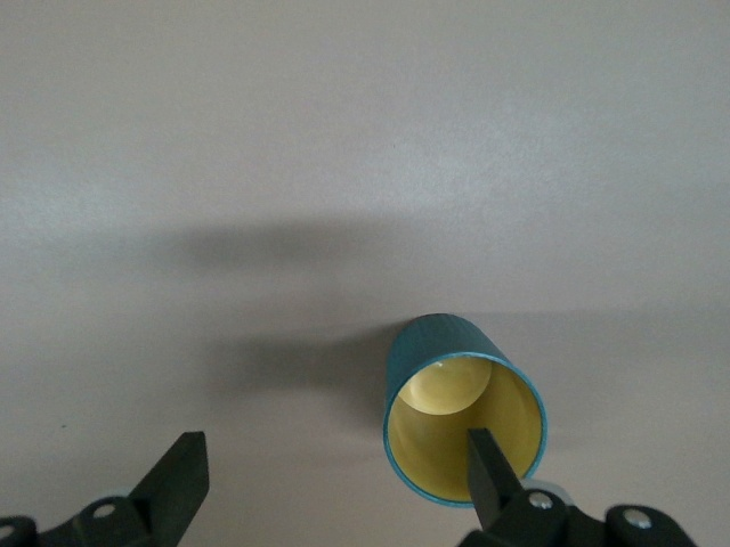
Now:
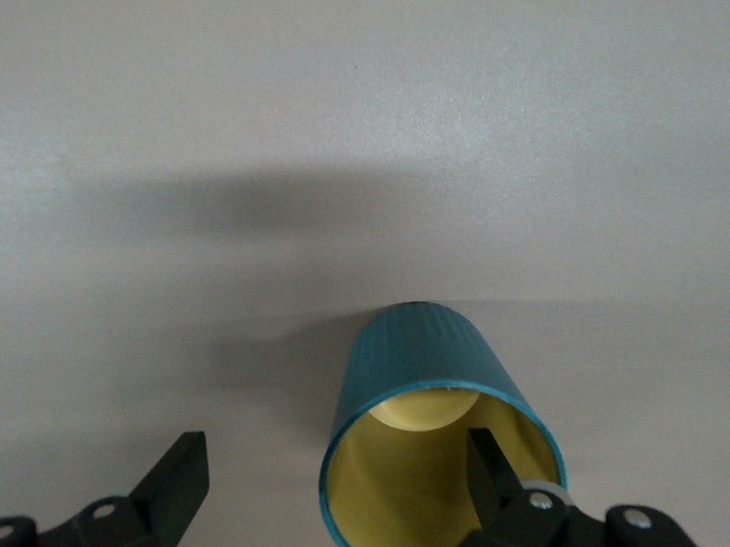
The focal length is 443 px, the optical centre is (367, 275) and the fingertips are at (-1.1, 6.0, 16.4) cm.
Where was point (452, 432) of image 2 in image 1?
[471, 413]
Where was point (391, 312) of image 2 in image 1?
[413, 323]
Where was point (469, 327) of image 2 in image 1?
[476, 331]
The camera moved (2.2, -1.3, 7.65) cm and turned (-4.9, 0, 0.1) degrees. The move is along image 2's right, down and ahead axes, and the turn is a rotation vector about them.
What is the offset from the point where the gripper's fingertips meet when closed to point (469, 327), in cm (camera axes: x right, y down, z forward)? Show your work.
In image 1: (476, 331)
Lens distortion: small
Without the rotation = (476, 331) rotated by (4.9, 0, -0.1) degrees = (475, 293)
Shift in y = 293 − 327 = -34 px
Pixels from centre = 293 − 275 = 18 px
Depth = (focal length × move down − pixels from centre × move ahead) / shift = (443 × (-1.3) − 18 × 7.65) / (-34) = (-575.9 − 137.7) / (-34) = -713.6 / (-34) = 21.0 cm
Right of the camera = (x − centre x) × depth / focal length = (469 − 367) × 21.0 / 443 = 4.8 cm
Down from the camera = (y − centre y) × depth / focal length = (327 − 275) × 21.0 / 443 = 2.5 cm
From the fingertips = (right, down, depth) − fingertips = (4.8, 2.5, 21.0) − (-1.1, 6.0, 16.4) = (5.9, -3.5, 4.6) cm
Would closing now pinch that exact spot? no
